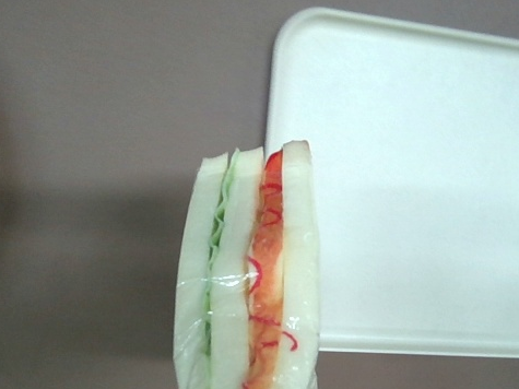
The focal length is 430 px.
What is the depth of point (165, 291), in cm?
35.1
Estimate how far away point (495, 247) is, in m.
0.377
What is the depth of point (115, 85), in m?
0.310
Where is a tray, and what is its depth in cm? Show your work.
Location: (482, 162)
Edges: (453, 354), (465, 31)
Size in pixels = √((465 - 453)² + (354 - 31)²) = 323 px
True size ≈ 27.8 cm
Distance = focal length · true size / size in pixels = 430 · 27.8 / 323 = 37.0 cm
